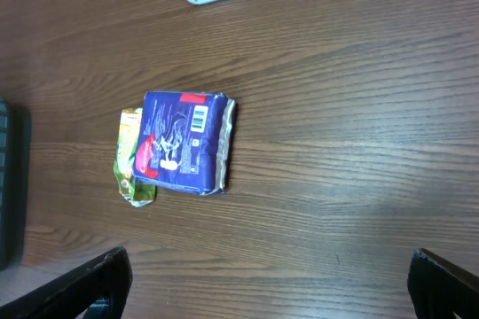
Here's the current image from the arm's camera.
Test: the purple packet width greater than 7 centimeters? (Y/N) Y
